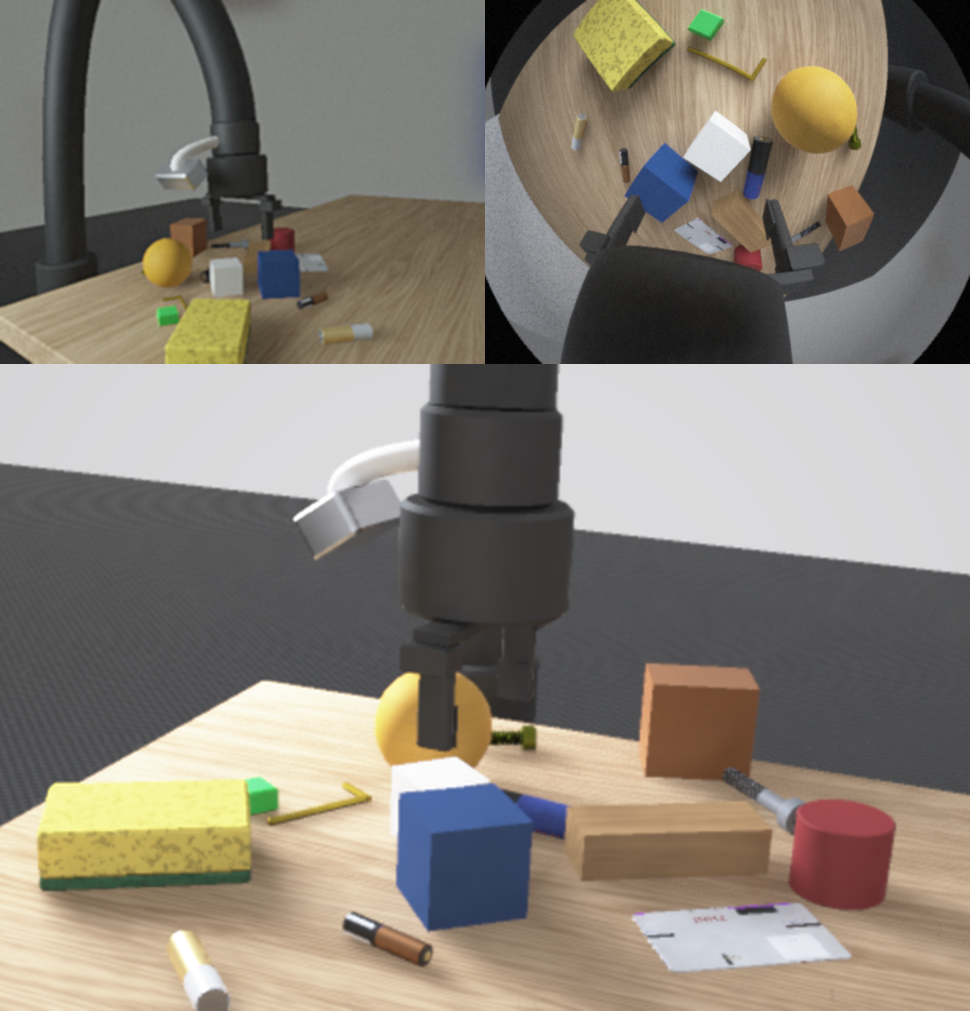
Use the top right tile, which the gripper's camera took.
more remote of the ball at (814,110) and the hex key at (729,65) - The hex key
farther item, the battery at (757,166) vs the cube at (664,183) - The battery
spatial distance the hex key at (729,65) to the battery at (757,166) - 9.4 cm
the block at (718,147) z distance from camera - 11.8 cm
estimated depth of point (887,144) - 82.1 cm
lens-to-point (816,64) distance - 10.3 cm
